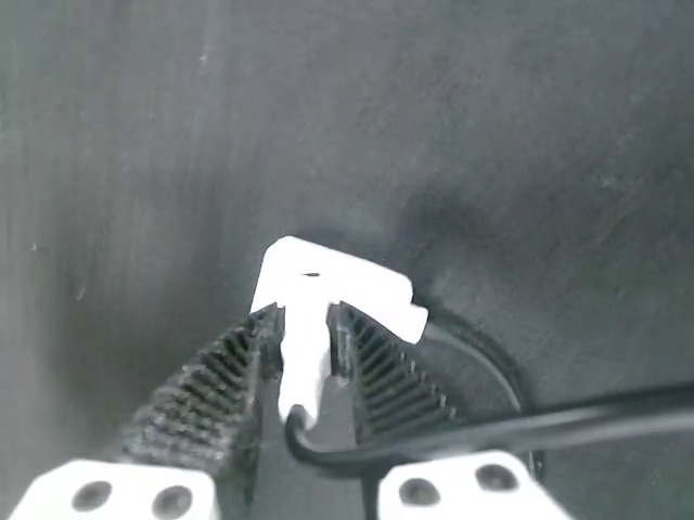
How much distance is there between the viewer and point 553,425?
8.3 centimetres

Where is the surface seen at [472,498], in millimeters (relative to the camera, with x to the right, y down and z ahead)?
(20, 37, 74)

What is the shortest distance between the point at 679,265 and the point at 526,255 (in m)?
0.046

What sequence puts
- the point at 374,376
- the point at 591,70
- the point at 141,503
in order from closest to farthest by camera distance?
the point at 141,503 < the point at 374,376 < the point at 591,70

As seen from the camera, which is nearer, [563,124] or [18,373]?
[563,124]

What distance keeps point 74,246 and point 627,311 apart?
0.195 meters

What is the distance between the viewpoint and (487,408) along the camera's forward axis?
173mm

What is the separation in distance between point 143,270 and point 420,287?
10.2 centimetres

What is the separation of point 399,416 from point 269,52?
12.3cm

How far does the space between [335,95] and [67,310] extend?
0.432 feet

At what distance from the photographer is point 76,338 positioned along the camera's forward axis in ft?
0.638

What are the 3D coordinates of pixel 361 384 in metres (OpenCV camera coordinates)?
(0.004, 0.027, 0.101)

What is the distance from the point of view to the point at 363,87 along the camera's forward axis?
0.518 feet

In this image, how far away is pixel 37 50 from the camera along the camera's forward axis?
173 mm

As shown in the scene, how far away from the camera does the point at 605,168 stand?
15.1 centimetres

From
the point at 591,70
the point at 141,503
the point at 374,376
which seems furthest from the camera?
the point at 591,70

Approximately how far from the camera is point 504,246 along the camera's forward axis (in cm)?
16.1

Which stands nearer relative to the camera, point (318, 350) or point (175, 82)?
point (318, 350)

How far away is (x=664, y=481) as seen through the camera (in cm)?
16.9

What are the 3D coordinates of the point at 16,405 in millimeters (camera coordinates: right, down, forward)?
(-136, 64, 206)

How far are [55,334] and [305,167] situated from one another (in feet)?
0.398

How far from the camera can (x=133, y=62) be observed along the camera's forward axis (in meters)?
0.168

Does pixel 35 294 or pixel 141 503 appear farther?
pixel 35 294
